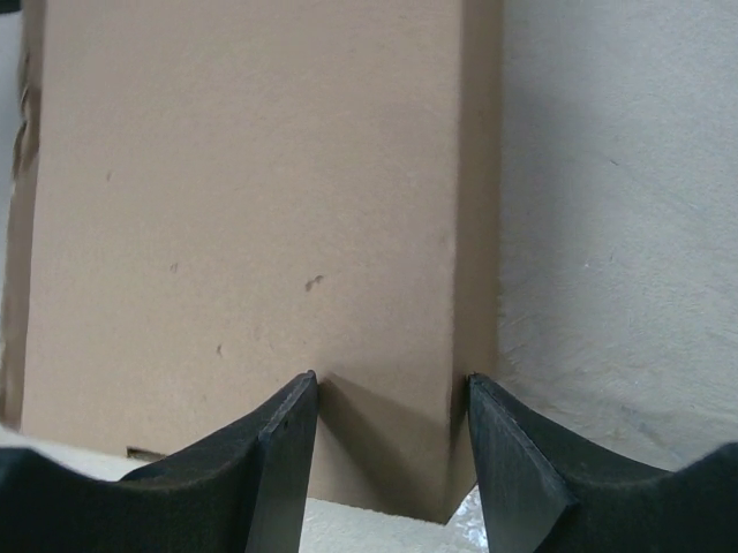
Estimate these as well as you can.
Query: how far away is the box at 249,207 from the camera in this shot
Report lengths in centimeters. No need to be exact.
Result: 17cm
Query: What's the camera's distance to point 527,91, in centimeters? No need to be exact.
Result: 19cm
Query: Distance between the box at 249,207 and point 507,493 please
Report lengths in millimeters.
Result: 117mm
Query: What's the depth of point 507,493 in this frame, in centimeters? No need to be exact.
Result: 9cm
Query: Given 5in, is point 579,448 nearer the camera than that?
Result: yes
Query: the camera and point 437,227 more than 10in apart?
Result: no
